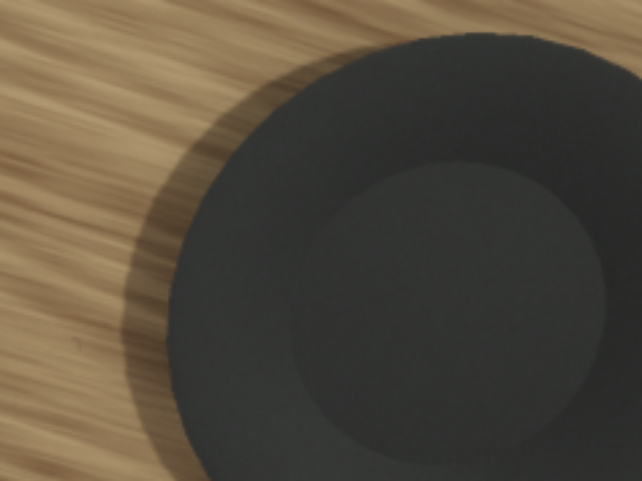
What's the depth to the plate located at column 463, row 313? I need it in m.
about 0.278 meters
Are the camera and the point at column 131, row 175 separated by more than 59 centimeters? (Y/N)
N
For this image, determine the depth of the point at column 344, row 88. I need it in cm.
about 24.6 centimeters
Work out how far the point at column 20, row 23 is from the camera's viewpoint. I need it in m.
about 0.243 meters
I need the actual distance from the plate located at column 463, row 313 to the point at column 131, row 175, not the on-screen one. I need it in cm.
about 9.7 centimeters
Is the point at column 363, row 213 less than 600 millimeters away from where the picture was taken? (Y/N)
Y
